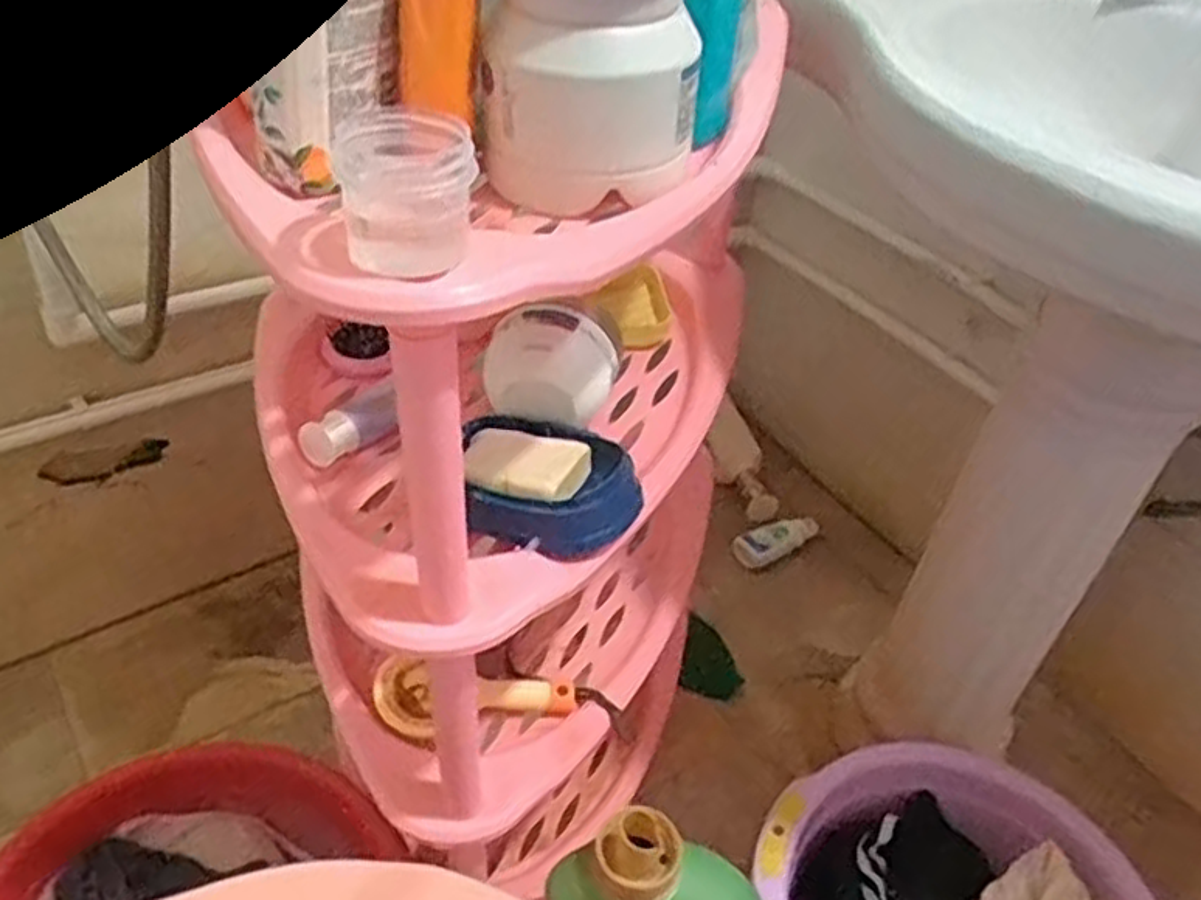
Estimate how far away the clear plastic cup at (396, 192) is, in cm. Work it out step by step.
Edges: (403, 107), (403, 280)
Actual size across the view ≈ 6.7 cm
Size in the image = 280 - 107 = 173 px
Focal length ≈ 970 px
Depth = focal length * actual size / size in the image = 970 * 6.7 / 173 = 37.6 cm
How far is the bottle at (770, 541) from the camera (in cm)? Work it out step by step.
Edges: (735, 558), (817, 523)
Actual size across the view ≈ 11.5 cm
Size in the image = sqrt((817 - 735)^2 + (558 - 523)^2) = 89 px
Depth = focal length * actual size / size in the image = 970 * 11.5 / 89 = 125.3 cm
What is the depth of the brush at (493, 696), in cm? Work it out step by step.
Edges: (371, 692), (633, 736)
Actual size across the view ≈ 19.7 cm
Size in the image = sqrt((633 - 371)^2 + (736 - 692)^2) = 266 px
Depth = focal length * actual size / size in the image = 970 * 19.7 / 266 = 71.8 cm
